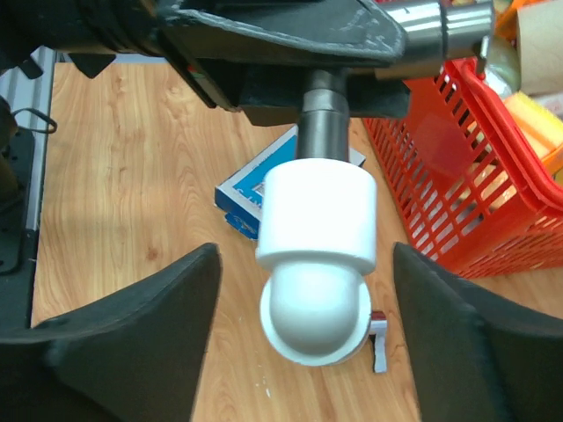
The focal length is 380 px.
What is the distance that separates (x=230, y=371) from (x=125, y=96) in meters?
0.42

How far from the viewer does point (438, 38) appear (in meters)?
0.12

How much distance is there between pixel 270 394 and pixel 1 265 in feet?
1.00

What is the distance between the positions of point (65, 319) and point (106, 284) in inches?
14.31

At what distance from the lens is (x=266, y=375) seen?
386 millimetres

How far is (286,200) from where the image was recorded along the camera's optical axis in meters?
0.10

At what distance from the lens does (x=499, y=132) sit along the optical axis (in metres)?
0.29

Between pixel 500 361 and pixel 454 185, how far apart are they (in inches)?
13.83

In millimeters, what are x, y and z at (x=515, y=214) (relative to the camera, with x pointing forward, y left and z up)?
(300, -196, -3)

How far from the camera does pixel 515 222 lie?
30.4cm

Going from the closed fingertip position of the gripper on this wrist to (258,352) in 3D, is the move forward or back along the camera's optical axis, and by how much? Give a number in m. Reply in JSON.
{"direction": "forward", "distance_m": 0.247}

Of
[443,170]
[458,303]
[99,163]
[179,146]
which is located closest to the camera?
[458,303]

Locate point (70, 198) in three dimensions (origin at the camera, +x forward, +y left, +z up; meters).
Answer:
(0.464, 0.249, 0.015)

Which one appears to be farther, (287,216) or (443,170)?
(443,170)

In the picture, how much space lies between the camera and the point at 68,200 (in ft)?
1.51

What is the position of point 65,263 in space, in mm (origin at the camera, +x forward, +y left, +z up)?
(420, 231, -56)

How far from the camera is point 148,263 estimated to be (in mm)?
433

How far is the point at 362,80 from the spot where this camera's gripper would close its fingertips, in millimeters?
76

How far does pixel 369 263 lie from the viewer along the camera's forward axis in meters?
0.10

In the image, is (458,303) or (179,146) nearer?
(458,303)

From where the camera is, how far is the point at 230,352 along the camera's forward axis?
393mm

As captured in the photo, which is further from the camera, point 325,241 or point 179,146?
point 179,146

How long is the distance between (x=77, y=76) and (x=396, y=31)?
23.01 inches

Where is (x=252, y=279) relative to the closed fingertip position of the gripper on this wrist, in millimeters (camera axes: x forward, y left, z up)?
(292, 38, -62)

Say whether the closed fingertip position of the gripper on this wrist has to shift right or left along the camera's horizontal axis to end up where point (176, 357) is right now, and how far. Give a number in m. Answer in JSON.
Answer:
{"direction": "left", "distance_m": 0.033}

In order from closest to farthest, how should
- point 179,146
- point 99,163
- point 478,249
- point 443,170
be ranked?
point 478,249 → point 443,170 → point 99,163 → point 179,146

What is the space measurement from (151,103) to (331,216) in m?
0.54
